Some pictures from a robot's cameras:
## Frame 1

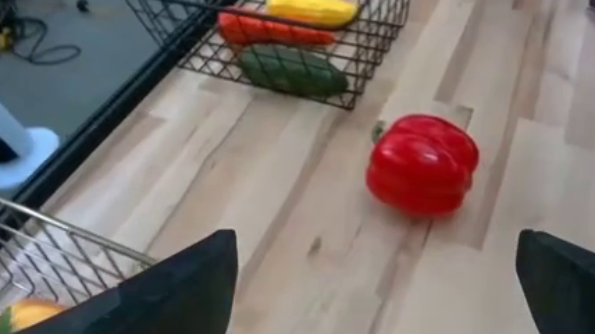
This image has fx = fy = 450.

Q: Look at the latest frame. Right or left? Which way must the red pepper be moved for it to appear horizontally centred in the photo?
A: left
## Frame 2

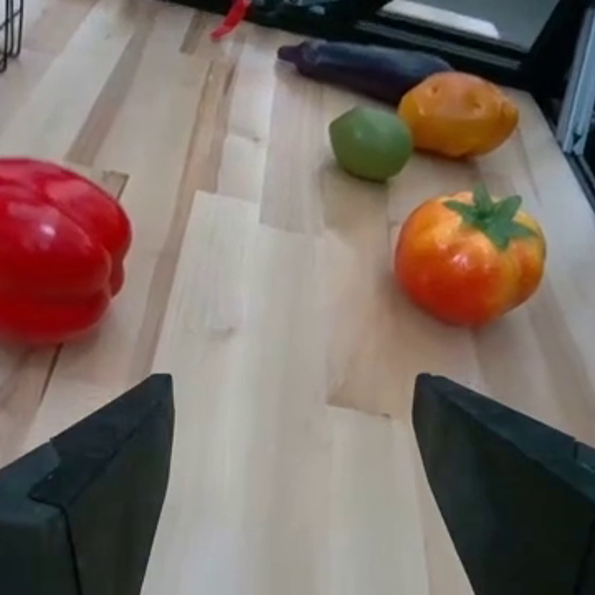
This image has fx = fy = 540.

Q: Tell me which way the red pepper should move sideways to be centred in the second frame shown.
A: right
